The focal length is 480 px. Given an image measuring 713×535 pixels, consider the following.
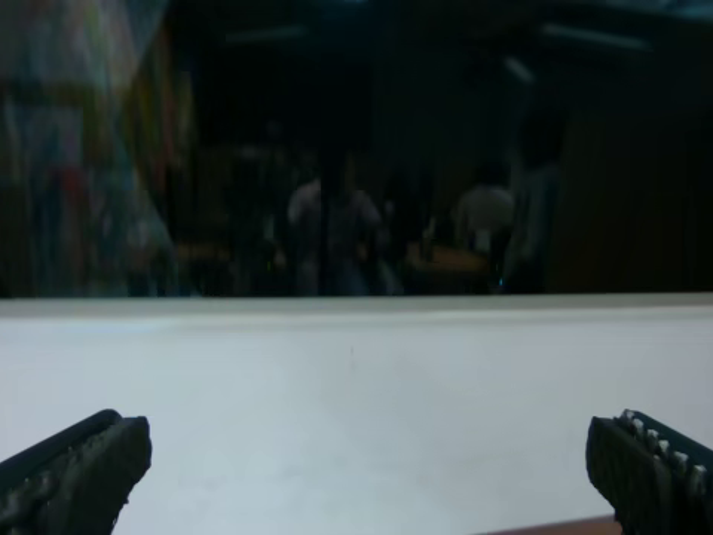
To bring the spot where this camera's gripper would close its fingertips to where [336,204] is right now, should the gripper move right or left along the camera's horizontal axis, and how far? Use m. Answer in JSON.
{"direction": "left", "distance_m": 0.028}

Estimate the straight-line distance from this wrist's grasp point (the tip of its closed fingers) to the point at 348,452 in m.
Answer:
0.624

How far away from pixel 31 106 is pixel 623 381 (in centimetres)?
89.8

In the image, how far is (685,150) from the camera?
2.514ft

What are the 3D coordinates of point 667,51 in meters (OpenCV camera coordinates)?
(0.478, -0.332, 0.719)

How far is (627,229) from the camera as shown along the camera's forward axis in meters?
0.771

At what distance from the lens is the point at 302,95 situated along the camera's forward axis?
2.016 feet

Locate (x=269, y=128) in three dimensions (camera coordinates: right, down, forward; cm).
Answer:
(-10.9, -17.5, 61.4)

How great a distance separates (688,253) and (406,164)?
1.769 ft

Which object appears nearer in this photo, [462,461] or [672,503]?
[672,503]

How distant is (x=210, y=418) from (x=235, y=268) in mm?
195

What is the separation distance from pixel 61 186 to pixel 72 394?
0.247 meters

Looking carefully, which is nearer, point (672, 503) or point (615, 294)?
point (672, 503)

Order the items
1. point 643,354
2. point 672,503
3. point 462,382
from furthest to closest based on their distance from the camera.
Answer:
point 643,354 > point 462,382 > point 672,503

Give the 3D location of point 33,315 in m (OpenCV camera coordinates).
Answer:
(-0.375, 0.056, 0.568)

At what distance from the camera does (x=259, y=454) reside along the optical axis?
648mm

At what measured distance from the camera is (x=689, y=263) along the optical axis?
815 millimetres

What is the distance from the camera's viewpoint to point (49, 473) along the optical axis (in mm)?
69

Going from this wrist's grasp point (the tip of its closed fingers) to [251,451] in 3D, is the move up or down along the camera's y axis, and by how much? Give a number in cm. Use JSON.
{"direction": "down", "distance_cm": 21.0}

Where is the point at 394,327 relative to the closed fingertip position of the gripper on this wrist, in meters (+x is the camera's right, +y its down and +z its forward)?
(0.050, 0.047, 0.556)

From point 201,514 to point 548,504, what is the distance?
1.778ft

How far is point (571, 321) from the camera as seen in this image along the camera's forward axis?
71.2 centimetres

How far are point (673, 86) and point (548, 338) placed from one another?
44.3cm

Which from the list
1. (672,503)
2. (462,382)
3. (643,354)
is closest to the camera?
(672,503)

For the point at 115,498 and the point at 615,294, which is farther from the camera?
the point at 615,294

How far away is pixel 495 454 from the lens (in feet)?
2.399

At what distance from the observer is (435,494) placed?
723 mm
